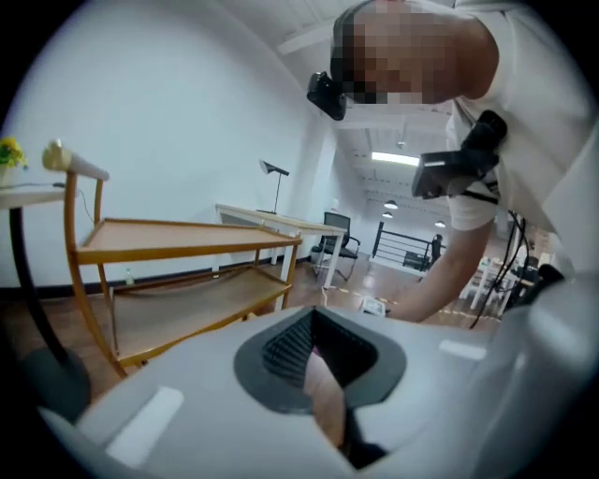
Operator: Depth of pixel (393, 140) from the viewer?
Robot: About 7.4 ft.
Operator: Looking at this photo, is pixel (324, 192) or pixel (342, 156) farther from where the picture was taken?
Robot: Probably pixel (342, 156).
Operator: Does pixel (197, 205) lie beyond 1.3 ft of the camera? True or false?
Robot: True.
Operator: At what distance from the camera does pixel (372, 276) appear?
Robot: 7.1 ft, roughly.
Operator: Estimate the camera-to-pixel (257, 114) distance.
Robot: The camera is 3.7 ft from pixel (257, 114).
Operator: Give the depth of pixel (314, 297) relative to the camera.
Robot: Around 4.3 ft.
